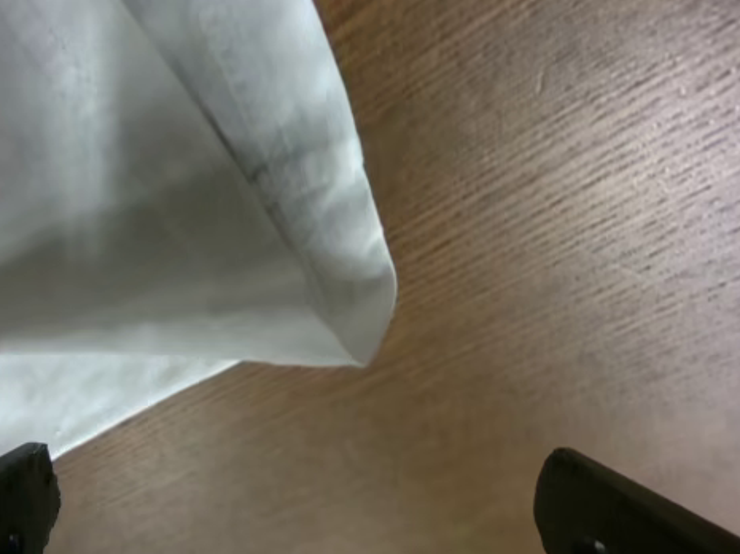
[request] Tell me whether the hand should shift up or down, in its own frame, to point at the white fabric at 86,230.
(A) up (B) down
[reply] A
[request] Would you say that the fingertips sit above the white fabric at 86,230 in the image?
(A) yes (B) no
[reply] B
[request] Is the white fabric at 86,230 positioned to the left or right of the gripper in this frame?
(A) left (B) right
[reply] A
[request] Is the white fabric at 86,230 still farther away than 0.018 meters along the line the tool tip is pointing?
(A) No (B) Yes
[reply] B
